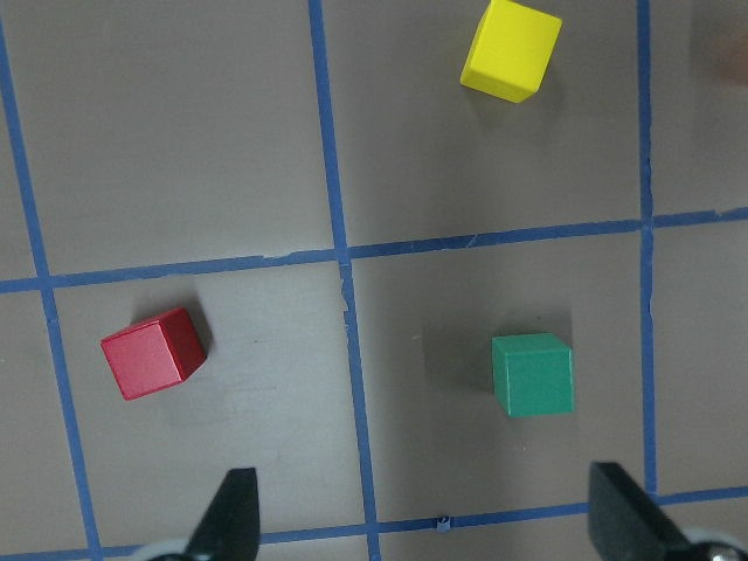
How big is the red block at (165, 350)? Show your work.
Actual size ≈ 6.6 cm
Edges: (112, 372), (197, 337)
Size in pixels = √((197 − 112)² + (372 − 337)²) = 92 px
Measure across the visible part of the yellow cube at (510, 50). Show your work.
Actual size ≈ 5.2 cm
Edges: (475, 38), (547, 63)
Size in pixels = √((547 − 475)² + (63 − 38)²) = 76 px
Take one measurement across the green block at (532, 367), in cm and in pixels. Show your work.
Actual size ≈ 6.3 cm
Edges: (530, 334), (536, 414)
Size in pixels = √((536 − 530)² + (414 − 334)²) = 80 px
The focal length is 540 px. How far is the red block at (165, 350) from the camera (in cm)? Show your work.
Depth = focal length × actual size ÷ size in pixels = 540 × 6.6 ÷ 92 = 38.7 cm
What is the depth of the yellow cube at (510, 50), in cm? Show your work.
Depth = focal length × actual size ÷ size in pixels = 540 × 5.2 ÷ 76 = 36.9 cm
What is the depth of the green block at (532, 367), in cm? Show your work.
Depth = focal length × actual size ÷ size in pixels = 540 × 6.3 ÷ 80 = 42.5 cm
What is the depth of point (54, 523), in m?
0.468
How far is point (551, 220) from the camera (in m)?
0.430
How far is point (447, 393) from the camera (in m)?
0.451
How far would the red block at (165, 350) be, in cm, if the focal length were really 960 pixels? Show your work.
Depth = focal length × actual size ÷ size in pixels = 960 × 6.6 ÷ 92 = 68.9 cm
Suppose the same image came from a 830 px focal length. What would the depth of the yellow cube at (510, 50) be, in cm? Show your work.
Depth = focal length × actual size ÷ size in pixels = 830 × 5.2 ÷ 76 = 56.8 cm
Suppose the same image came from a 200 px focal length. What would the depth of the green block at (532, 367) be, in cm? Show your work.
Depth = focal length × actual size ÷ size in pixels = 200 × 6.3 ÷ 80 = 15.8 cm
